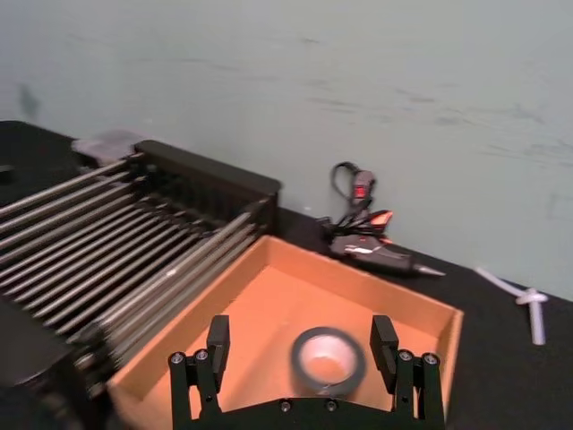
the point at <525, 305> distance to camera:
0.368 m
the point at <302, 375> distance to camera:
0.259 m
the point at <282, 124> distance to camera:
0.446 m
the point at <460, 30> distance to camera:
0.306 m
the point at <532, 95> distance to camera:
0.302 m
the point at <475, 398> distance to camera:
0.280 m
